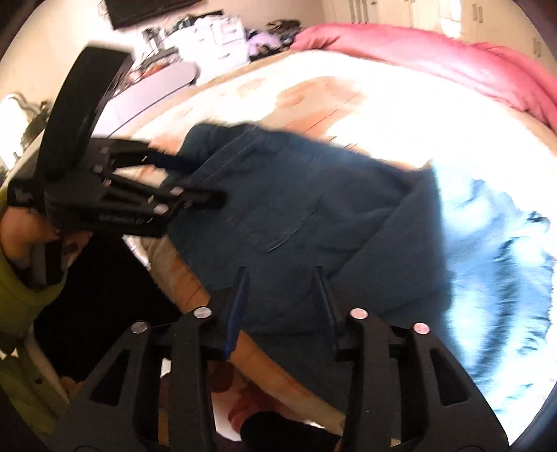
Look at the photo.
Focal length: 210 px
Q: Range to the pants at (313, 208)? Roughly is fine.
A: 7 in
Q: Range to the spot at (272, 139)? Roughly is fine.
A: 9 in
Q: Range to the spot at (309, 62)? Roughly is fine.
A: 22 in
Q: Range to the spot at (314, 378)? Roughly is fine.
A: 4 in
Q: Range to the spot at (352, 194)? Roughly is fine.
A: 7 in
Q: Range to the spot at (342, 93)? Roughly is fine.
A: 14 in
